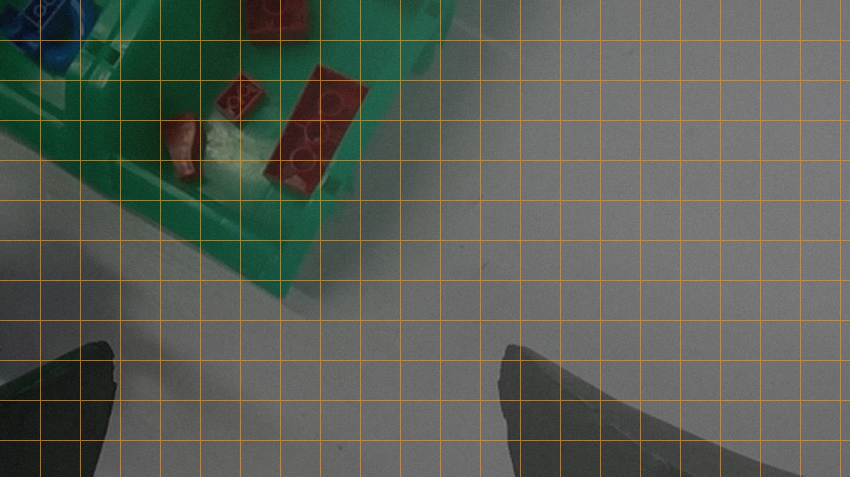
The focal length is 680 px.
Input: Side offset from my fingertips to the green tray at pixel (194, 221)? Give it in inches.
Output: 2.4 left
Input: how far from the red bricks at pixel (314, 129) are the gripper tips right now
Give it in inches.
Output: 8.7
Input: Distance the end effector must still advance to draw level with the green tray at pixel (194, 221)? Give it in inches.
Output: 5.9
